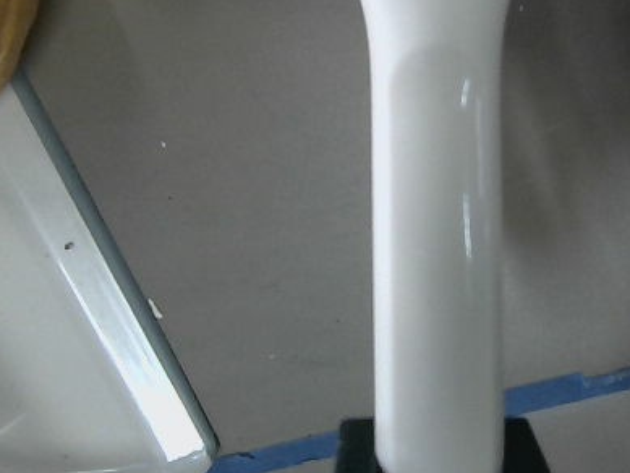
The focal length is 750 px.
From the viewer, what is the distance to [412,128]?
130 mm

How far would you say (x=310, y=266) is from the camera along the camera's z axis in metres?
0.24

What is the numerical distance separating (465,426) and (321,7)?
12.6 centimetres

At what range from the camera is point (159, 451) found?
291 millimetres

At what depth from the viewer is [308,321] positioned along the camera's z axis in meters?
0.25

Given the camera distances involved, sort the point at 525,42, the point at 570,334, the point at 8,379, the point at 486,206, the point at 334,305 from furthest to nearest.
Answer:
1. the point at 8,379
2. the point at 334,305
3. the point at 570,334
4. the point at 525,42
5. the point at 486,206

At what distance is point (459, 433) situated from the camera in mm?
134

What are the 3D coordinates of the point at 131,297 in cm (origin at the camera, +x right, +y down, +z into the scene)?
(-6.3, 2.1, 26.9)

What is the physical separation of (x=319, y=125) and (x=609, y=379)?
116mm

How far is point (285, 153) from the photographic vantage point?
0.750 feet

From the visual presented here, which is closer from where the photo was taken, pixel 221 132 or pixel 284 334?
pixel 221 132

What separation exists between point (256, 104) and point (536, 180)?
0.280 ft

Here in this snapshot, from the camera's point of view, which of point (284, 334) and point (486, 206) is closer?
point (486, 206)

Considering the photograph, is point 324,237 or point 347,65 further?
point 324,237

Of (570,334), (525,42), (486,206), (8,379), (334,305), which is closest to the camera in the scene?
(486,206)

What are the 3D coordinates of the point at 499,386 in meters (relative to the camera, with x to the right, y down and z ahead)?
(0.034, 0.027, 0.137)

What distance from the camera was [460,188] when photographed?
13.0 cm

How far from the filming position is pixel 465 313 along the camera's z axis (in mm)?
132

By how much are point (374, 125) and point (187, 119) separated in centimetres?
11.2

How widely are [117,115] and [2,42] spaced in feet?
0.13

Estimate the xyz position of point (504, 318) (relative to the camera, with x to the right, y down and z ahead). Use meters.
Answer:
(0.057, 0.025, 0.226)

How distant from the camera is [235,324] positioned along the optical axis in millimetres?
259

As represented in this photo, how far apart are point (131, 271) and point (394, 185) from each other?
0.504 ft
